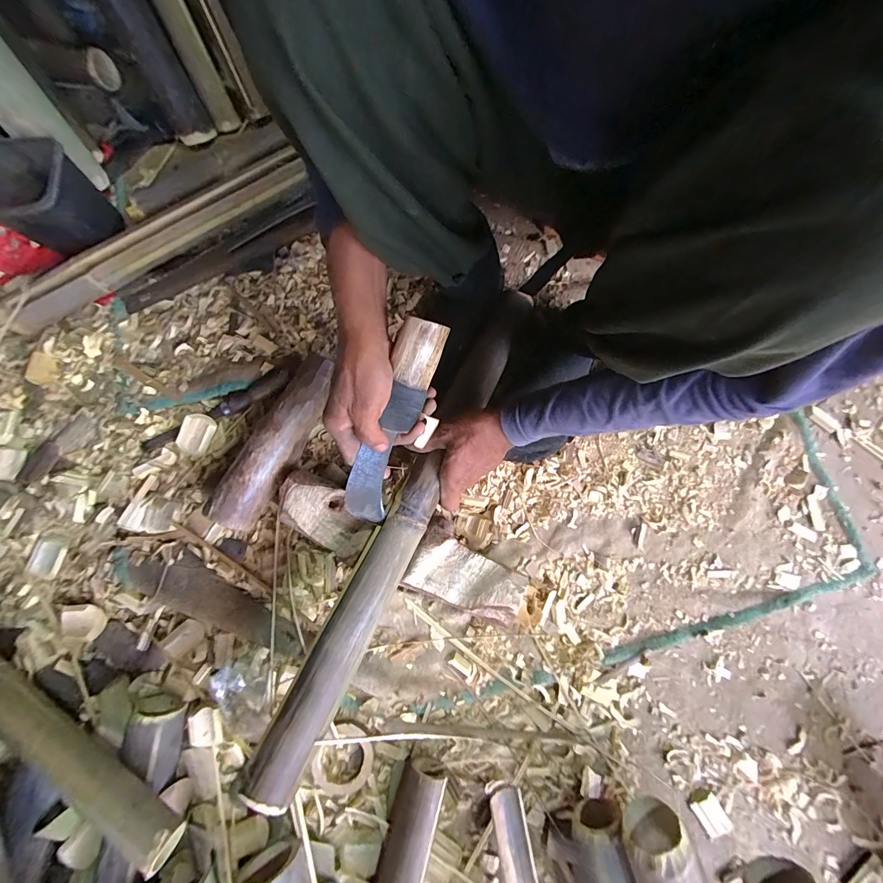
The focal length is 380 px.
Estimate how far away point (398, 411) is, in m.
0.37
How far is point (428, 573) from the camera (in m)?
0.45
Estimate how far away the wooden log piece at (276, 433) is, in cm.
51.4
